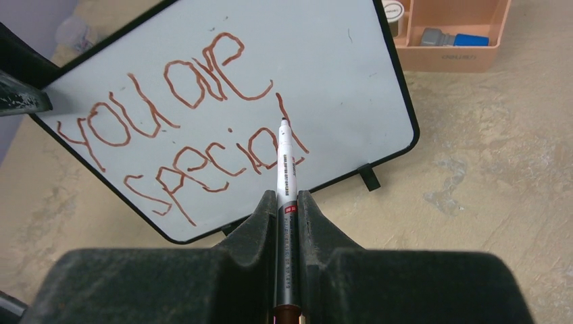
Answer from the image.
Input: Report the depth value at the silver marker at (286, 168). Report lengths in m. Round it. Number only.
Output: 0.16
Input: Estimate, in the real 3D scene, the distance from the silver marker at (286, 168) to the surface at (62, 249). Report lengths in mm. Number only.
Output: 459
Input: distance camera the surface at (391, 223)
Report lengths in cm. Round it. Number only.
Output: 30
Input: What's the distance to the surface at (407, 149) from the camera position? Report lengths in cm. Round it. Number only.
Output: 28
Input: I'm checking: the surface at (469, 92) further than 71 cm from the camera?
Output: no
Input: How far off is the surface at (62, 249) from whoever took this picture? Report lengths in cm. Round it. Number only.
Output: 44
